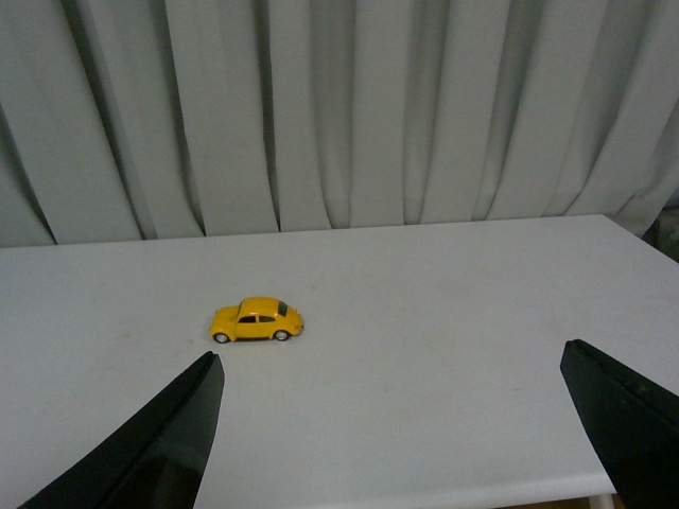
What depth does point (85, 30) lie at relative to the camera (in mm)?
525

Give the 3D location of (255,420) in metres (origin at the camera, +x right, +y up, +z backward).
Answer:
(-0.081, -0.154, -0.403)

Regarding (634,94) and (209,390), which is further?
(634,94)

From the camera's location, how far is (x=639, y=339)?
49.6cm

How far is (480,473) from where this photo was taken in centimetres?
35.3

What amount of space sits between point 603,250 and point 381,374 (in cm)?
49.8

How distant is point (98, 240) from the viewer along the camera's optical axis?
67.7 centimetres

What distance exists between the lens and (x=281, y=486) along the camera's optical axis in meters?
0.345

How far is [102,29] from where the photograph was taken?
1.682 ft

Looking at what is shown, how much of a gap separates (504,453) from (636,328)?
0.907ft

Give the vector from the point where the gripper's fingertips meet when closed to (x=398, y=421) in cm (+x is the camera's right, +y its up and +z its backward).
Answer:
(4.8, -13.1, -30.0)

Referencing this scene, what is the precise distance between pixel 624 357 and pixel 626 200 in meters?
0.365

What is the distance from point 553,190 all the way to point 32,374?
0.763 m

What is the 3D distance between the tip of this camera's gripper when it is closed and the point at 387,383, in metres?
0.360

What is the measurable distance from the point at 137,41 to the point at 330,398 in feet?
1.621

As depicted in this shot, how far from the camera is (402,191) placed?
2.208ft

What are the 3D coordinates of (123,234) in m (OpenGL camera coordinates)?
(-0.348, 0.040, -0.676)

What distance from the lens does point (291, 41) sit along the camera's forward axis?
532mm

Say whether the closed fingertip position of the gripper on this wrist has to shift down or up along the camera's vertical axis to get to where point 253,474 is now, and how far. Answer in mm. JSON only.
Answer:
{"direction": "down", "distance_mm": 159}

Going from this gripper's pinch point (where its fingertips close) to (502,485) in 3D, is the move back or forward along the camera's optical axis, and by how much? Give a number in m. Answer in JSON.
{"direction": "forward", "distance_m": 0.243}

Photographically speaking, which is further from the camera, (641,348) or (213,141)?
(213,141)

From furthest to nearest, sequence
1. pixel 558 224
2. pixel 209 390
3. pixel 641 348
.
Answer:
pixel 558 224 → pixel 641 348 → pixel 209 390

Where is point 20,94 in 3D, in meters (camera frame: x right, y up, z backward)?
(-0.413, 0.214, -0.542)

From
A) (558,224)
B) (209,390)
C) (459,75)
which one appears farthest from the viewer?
(558,224)

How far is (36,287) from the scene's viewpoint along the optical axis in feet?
2.037

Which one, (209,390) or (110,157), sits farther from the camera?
(110,157)

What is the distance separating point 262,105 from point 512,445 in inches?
20.16
